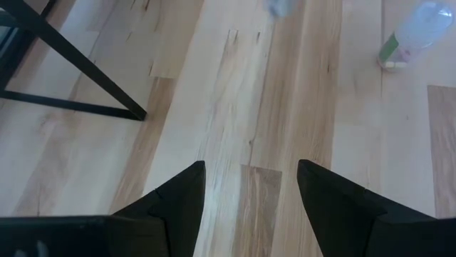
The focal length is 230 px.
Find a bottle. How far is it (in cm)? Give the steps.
Pixel: (425, 26)
Edges: (402, 24), (426, 47)
Apparent span = sqrt((426 - 402)^2 + (47 - 24)^2) = 33 px
Actual span ≈ 3.0 cm
Depth = focal length * actual span / apparent span = 230 * 3.0 / 33 = 20.9 cm
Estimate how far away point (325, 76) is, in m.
0.25
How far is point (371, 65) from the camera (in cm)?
25.2
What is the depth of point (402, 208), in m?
0.06
